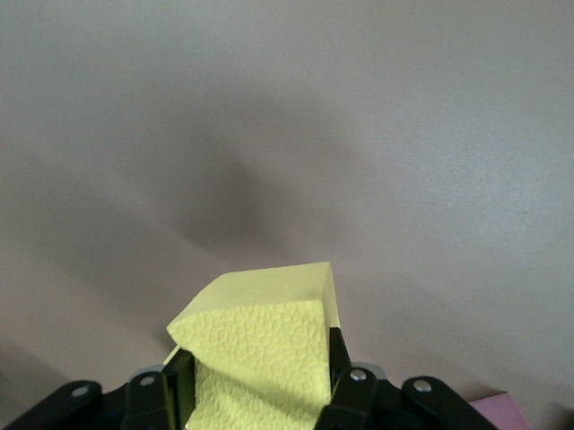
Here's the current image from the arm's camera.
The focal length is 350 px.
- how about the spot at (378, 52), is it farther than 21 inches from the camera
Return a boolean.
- False
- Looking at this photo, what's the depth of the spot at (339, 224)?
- Approximately 12.0 inches.
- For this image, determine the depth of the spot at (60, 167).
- Approximately 13.3 inches.
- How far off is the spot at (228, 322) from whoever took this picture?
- Approximately 5.2 inches.
